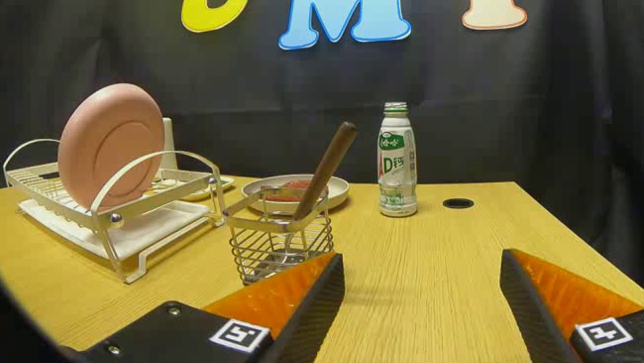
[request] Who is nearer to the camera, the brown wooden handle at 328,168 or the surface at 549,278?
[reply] The surface at 549,278 is closer.
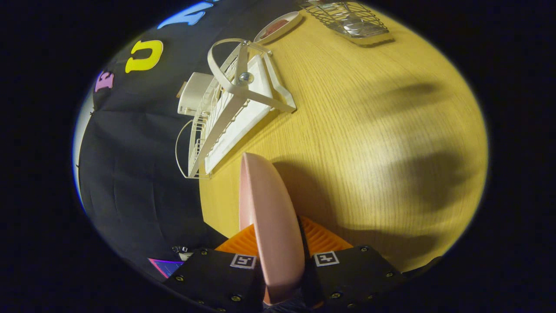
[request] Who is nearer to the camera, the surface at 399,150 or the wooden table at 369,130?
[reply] The surface at 399,150 is closer.
